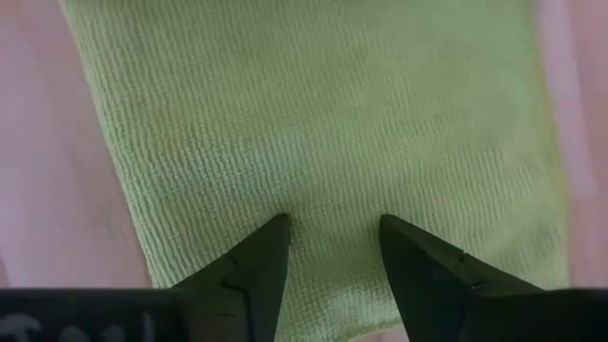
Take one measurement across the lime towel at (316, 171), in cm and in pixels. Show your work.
Physical size ≈ 16.7 cm
Endpoints: (117, 171), (561, 171)
Size in pixels = 561 - 117 = 444 px
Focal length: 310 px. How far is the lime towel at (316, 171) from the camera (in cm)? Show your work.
Distance = focal length * physical size / size in pixels = 310 * 16.7 / 444 = 11.7 cm
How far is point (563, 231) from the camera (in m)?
0.122
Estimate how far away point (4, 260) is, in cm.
10.4
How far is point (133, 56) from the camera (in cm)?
10.4
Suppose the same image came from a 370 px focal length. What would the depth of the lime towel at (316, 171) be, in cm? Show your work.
Distance = focal length * physical size / size in pixels = 370 * 16.7 / 444 = 13.9 cm
